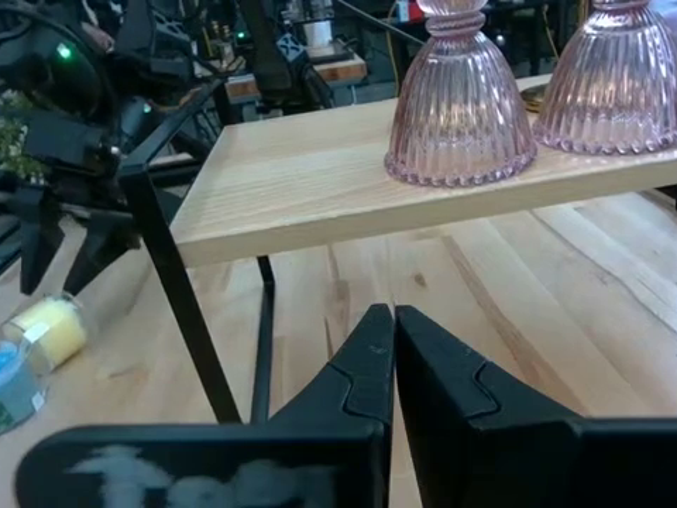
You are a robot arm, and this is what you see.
Query: If you measured from the camera, would point [590, 186] or point [468, 287] be closer? Answer in a sentence.
Result: Of point [590, 186] and point [468, 287], nearest the camera position is point [590, 186].
Query: What depth would a depth sensor at the camera report for point [608, 75]? A rough figure will do. Answer in a sentence.
Result: Point [608, 75] has a depth from the camera of 189 mm.
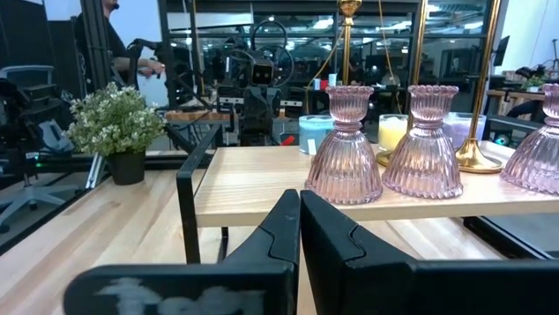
Query: If you measured from the camera, would point [503, 59] or point [372, 23] be closer? Answer in a sentence.
Result: Of point [503, 59] and point [372, 23], nearest the camera position is point [503, 59].
Query: What depth would a depth sensor at the camera report for point [533, 33]? A rough figure will do. Answer in a sentence.
Result: Point [533, 33] has a depth from the camera of 3486 mm.
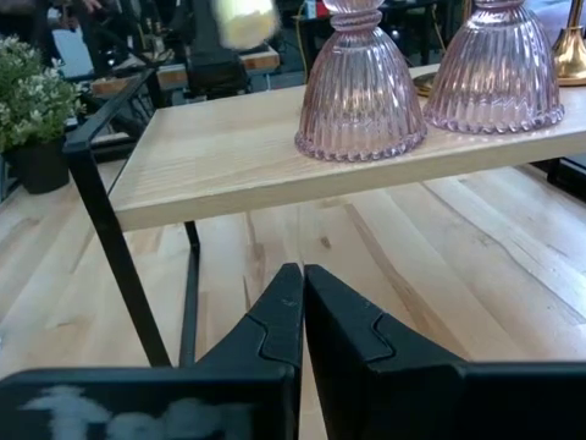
Query: If you measured from the camera, would point [327, 306] or point [204, 64] be closer? Answer in a sentence.
Result: Of point [327, 306] and point [204, 64], nearest the camera position is point [327, 306].
Query: What depth would a depth sensor at the camera report for point [291, 314]? A rough figure will do. Answer in a sentence.
Result: Point [291, 314] has a depth from the camera of 76 mm.
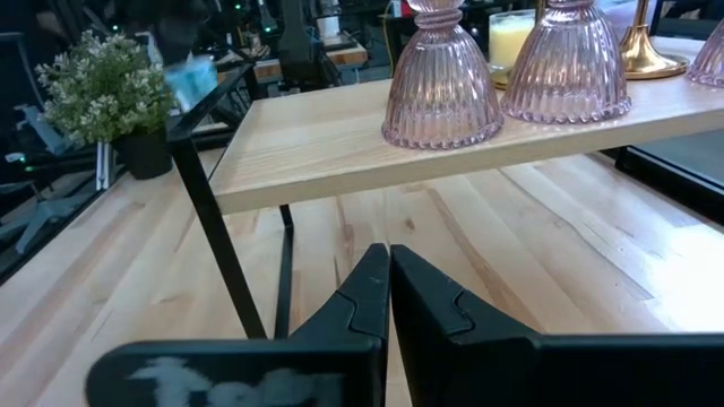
Query: If you measured from the camera, would point [653, 305] or point [654, 117] be closer? Answer in a sentence.
Result: Of point [653, 305] and point [654, 117], nearest the camera position is point [654, 117].
Query: What depth would a depth sensor at the camera report for point [34, 54]? A rough figure will do. Answer in a sentence.
Result: Point [34, 54] has a depth from the camera of 2026 mm.
